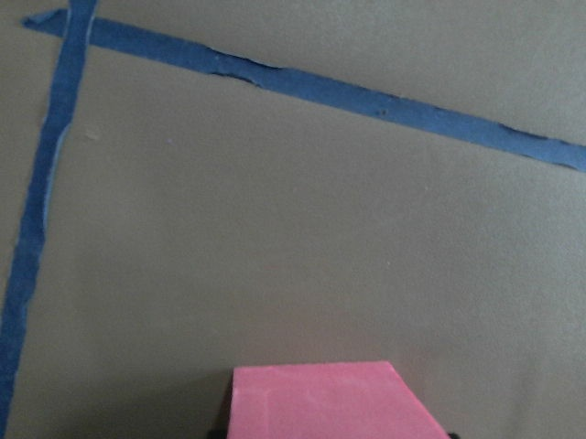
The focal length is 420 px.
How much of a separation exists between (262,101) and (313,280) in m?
0.070

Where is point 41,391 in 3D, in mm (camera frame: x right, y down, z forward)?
(-95, 65, 158)

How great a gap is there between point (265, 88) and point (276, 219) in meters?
0.049

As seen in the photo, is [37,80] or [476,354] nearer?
[37,80]

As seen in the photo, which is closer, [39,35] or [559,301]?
[39,35]

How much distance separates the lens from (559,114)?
6.61 inches

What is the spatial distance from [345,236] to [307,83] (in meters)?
0.060

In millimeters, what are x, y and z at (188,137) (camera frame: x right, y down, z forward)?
(-39, -30, 156)

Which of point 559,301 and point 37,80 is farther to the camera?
point 559,301

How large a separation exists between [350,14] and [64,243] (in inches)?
5.34

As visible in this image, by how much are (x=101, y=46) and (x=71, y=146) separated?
0.038 metres

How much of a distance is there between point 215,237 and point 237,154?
0.032 meters

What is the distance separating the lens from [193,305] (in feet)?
0.527

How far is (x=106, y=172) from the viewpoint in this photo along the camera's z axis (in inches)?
6.09

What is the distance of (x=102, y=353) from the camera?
159 mm

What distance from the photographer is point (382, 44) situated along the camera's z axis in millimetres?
160

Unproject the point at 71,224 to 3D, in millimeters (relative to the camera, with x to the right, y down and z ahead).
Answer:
(-81, 2, 155)

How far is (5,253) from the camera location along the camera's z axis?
154mm

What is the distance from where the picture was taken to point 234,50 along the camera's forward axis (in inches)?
6.12

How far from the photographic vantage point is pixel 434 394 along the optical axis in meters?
0.172

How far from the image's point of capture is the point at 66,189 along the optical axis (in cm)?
15.4
